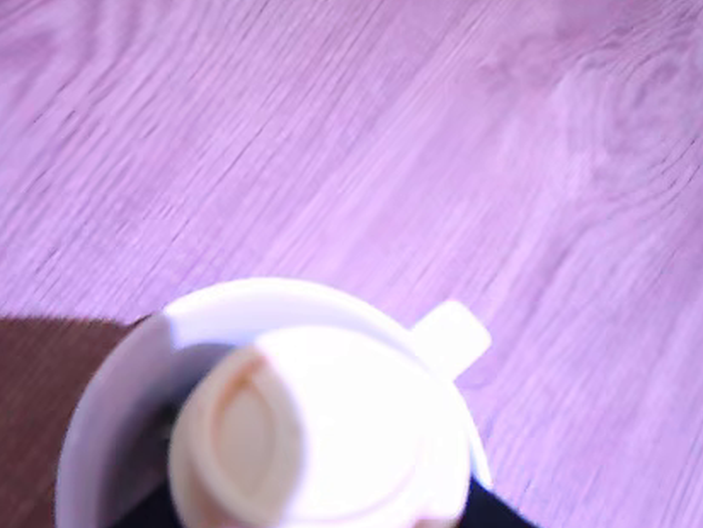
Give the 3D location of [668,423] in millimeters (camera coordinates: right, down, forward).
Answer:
(102, 52, 259)

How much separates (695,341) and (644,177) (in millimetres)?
64

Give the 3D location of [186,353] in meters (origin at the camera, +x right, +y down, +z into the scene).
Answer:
(-0.034, 0.018, 0.155)

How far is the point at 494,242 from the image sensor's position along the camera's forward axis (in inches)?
10.66

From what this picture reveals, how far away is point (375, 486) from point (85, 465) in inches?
2.80

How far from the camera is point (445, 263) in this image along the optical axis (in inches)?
10.35

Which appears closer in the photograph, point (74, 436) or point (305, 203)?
point (74, 436)

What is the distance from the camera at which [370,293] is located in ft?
0.824

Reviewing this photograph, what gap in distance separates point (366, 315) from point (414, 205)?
11.5 centimetres

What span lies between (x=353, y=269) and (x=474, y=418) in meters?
0.060

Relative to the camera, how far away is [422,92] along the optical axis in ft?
0.953

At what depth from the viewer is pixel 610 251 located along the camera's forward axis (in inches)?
11.08

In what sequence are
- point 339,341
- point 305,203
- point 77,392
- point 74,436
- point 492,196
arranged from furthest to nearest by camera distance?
point 492,196 → point 305,203 → point 77,392 → point 74,436 → point 339,341

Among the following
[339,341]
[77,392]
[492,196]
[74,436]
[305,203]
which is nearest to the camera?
[339,341]

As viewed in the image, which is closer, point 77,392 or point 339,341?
point 339,341

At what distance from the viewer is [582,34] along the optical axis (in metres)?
0.322

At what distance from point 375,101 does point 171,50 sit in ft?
0.248

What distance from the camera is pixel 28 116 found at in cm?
24.6

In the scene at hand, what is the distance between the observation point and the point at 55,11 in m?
0.265

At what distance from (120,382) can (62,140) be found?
0.131 meters

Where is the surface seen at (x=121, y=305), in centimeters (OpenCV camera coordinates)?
(-7.0, 1.3, 22.8)

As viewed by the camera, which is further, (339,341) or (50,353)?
(50,353)

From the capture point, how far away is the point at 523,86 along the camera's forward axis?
0.996ft
